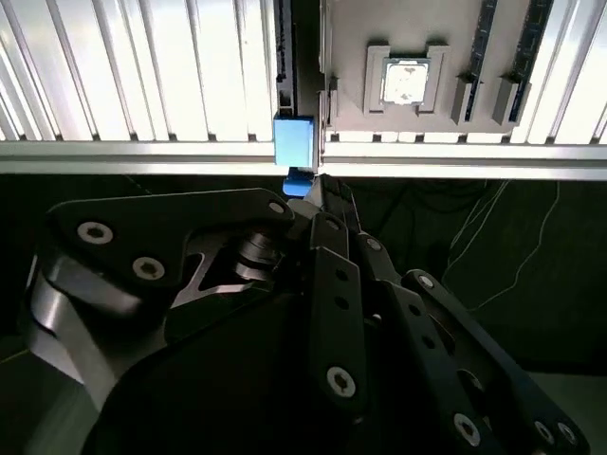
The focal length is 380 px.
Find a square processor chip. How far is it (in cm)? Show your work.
Pixel: (405, 75)
Endpoints: (402, 104), (407, 59)
Size in pixels = sqrt((407 - 402)^2 + (104 - 59)^2) = 45 px
Real size ≈ 3.5 cm
Depth = focal length * real size / size in pixels = 380 * 3.5 / 45 = 29.6 cm
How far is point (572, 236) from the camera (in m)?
1.38
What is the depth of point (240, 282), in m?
0.11
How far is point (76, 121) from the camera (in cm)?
36.6
